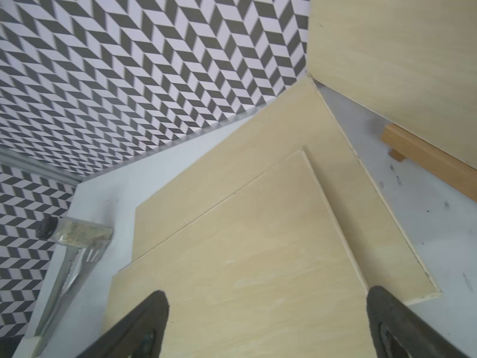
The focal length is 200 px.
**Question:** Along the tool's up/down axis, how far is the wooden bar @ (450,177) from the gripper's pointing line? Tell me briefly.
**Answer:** Just 0.4 cm up.

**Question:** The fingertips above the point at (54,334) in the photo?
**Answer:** Yes.

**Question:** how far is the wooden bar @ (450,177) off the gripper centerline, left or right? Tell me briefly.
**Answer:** Approximately 19.8 cm right.

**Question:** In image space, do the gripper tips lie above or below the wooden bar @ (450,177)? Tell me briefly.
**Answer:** The gripper tips appear below the wooden bar @ (450,177) in the photo.

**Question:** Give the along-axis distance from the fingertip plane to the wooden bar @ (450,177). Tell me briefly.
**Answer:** About 12.1 cm.

